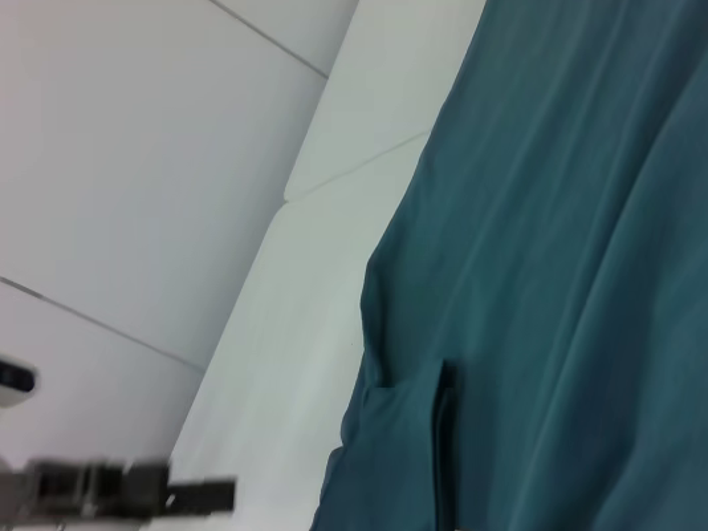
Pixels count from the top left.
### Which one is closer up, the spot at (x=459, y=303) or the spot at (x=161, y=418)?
The spot at (x=459, y=303)

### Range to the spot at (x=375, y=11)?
~95.6 cm

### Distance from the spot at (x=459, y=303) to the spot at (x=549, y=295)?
~7.6 cm

